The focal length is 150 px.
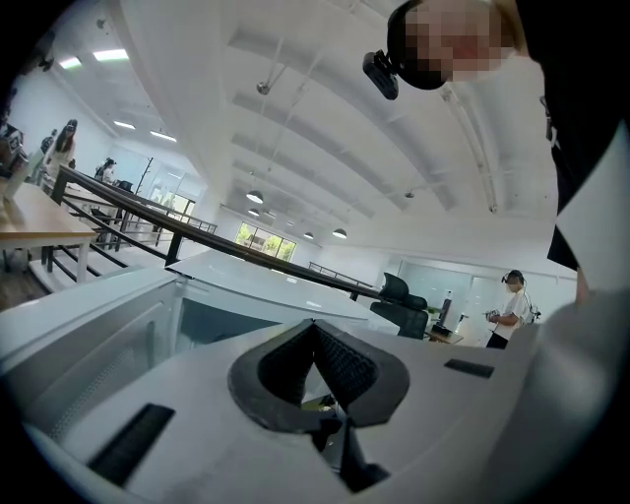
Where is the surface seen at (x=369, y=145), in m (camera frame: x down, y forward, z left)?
(-2.198, 2.647, -1.159)

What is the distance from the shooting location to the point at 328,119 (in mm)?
2394

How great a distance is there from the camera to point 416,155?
2.35 meters

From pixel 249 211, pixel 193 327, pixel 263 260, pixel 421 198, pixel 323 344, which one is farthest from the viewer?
pixel 249 211

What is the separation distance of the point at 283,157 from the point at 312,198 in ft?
6.56

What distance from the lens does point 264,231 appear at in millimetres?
5596

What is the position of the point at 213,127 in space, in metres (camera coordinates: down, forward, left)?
(-3.130, 2.715, 2.588)

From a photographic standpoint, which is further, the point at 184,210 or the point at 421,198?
the point at 184,210

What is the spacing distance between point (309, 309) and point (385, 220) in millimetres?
5601

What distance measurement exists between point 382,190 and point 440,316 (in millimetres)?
3519

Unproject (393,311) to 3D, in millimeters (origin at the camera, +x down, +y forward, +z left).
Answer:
(456, 973, -578)

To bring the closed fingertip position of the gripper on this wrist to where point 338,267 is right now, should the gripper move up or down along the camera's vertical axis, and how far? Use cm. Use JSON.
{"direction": "down", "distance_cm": 63.0}

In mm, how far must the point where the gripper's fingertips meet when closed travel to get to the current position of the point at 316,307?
141

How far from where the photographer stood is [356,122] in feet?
7.32

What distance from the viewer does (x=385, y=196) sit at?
391.3cm

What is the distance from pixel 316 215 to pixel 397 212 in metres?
3.14

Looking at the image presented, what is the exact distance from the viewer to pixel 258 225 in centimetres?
555.0

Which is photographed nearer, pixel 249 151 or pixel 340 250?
pixel 249 151

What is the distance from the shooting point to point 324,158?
350.3 cm

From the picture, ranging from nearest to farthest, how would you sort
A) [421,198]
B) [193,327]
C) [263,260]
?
[193,327]
[263,260]
[421,198]

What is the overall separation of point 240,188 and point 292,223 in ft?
8.21

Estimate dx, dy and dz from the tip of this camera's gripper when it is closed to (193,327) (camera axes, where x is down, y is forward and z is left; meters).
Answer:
(0.127, 0.156, 0.288)

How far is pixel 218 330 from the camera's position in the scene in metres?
0.31

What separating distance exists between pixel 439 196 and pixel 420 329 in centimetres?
325.6

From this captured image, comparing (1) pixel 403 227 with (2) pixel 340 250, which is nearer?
(1) pixel 403 227

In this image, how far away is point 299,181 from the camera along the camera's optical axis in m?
4.73

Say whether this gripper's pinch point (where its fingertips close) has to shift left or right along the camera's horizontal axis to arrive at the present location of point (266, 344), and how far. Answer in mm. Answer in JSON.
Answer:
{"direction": "left", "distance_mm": 34}
